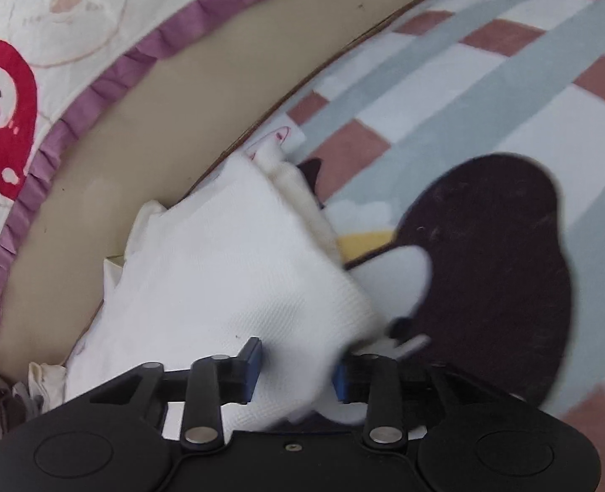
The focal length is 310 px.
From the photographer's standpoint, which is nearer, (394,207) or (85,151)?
(394,207)

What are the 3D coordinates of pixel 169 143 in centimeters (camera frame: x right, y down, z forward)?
(-18.3, -14.6, 39.1)

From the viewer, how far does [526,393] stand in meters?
0.097

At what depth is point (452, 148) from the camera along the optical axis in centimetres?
18.8

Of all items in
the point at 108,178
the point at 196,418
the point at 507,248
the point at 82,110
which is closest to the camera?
the point at 196,418

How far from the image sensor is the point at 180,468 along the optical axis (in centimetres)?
4.3

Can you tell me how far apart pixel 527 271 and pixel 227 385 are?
0.463ft

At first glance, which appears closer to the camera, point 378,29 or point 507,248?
point 507,248

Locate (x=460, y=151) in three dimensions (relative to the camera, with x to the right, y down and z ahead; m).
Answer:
(0.105, -0.065, 0.183)

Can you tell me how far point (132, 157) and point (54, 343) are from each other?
512 millimetres

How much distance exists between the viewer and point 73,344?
55.2 centimetres

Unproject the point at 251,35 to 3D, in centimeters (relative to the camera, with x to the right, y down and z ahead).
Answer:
(-6.1, -27.0, 32.9)

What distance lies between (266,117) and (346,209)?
25.0 centimetres

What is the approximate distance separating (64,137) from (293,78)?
32.2 centimetres

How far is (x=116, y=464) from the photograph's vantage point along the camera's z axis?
38 mm

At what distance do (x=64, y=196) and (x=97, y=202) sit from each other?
0.062 meters

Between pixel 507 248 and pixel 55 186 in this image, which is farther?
pixel 55 186

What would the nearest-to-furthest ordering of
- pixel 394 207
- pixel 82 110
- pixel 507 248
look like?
pixel 507 248, pixel 394 207, pixel 82 110

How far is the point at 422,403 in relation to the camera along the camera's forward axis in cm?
8.0

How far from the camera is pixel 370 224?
7.97 inches

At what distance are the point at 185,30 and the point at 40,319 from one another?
631 mm

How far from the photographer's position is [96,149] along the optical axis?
0.358 m

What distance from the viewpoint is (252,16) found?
309 mm
